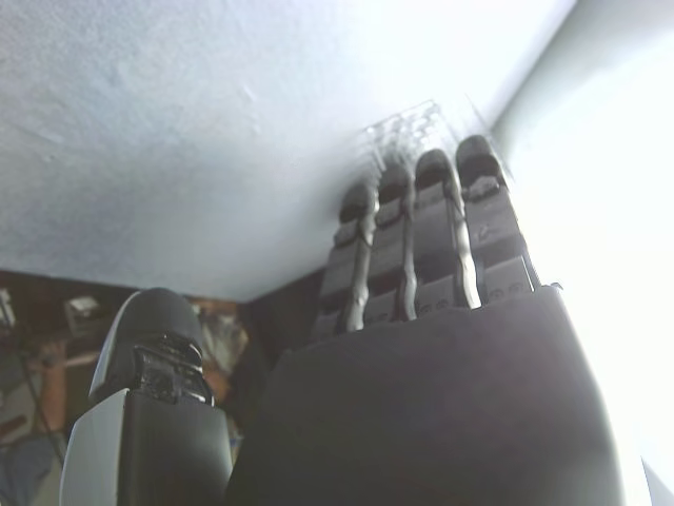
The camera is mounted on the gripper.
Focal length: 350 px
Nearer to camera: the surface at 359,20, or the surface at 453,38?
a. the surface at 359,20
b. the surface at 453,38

a

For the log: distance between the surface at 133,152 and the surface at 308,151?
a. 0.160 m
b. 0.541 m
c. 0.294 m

a

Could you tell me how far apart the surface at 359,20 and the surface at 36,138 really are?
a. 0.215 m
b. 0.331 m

a

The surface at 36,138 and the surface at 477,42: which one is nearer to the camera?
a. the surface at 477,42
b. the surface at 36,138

b

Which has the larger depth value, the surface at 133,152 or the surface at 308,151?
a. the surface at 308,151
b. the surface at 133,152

a

